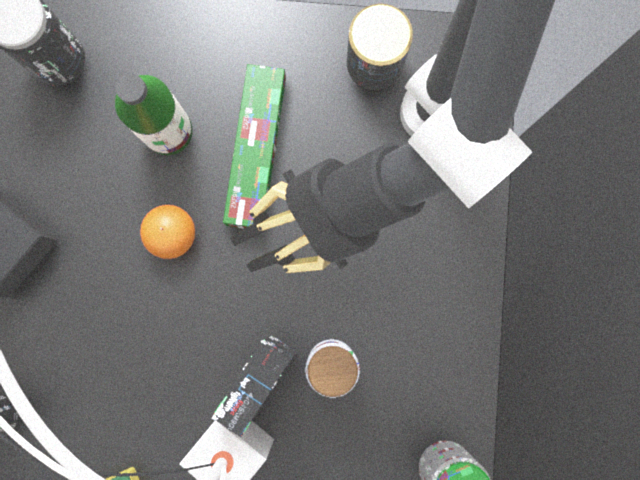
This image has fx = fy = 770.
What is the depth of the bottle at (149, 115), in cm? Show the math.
Real span ≈ 6.0 cm
Edge pixels: (133, 132), (171, 94)
Span in the image = √((171 - 133)² + (132 - 94)²) = 54 px
Distance = focal length × real span / span in the image = 770 × 6.0 / 54 = 85.6 cm
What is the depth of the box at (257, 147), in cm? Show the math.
Real span ≈ 4.8 cm
Edge pixels: (235, 144), (274, 150)
Span in the image = √((274 - 235)² + (150 - 144)²) = 39 px
Distance = focal length × real span / span in the image = 770 × 4.8 / 39 = 94.8 cm
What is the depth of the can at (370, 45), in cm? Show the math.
Real span ≈ 6.9 cm
Edge pixels: (348, 43), (408, 50)
Span in the image = √((408 - 348)² + (50 - 43)²) = 60 px
Distance = focal length × real span / span in the image = 770 × 6.9 / 60 = 88.5 cm
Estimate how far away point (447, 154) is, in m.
0.537
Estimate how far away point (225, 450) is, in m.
0.828
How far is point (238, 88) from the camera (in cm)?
100.2
